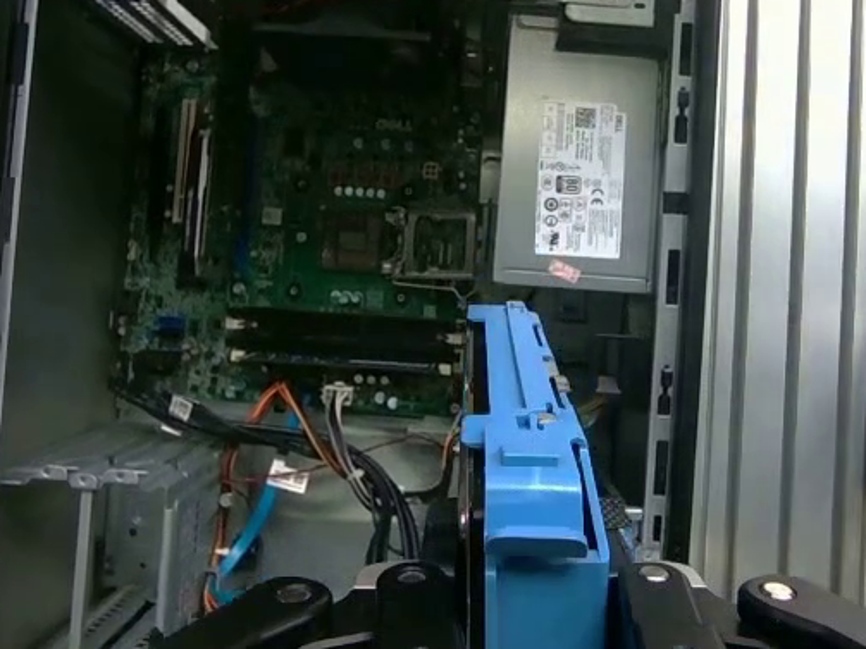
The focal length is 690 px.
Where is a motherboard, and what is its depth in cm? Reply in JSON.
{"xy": [302, 224], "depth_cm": 47.6}
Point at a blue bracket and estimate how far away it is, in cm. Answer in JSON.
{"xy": [546, 556], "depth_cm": 11.5}
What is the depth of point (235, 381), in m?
0.466
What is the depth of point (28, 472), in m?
0.333
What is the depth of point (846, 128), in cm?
50.8
